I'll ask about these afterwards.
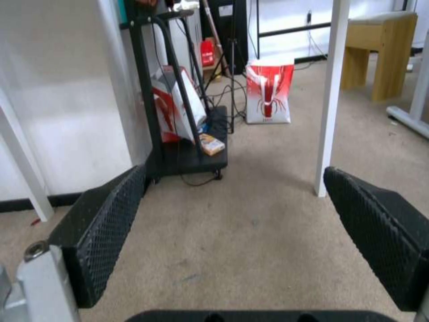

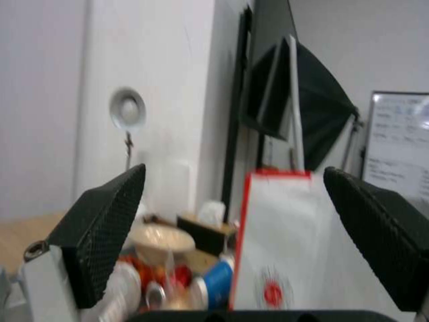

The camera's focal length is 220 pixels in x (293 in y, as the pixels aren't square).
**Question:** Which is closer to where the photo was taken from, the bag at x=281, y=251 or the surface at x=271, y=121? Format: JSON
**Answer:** {"value": "bag at x=281, y=251"}

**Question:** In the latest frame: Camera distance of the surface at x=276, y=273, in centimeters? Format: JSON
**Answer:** {"value_cm": 23.2}

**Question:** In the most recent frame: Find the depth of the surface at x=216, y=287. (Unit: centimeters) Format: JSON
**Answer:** {"value_cm": 51.2}

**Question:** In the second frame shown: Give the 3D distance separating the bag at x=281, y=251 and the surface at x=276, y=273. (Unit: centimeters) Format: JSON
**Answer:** {"value_cm": 1.9}

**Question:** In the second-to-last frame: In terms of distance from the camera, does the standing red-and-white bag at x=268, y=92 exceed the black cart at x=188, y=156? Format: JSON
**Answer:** {"value": true}

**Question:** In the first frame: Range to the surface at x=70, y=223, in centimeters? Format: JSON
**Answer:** {"value_cm": 7.4}

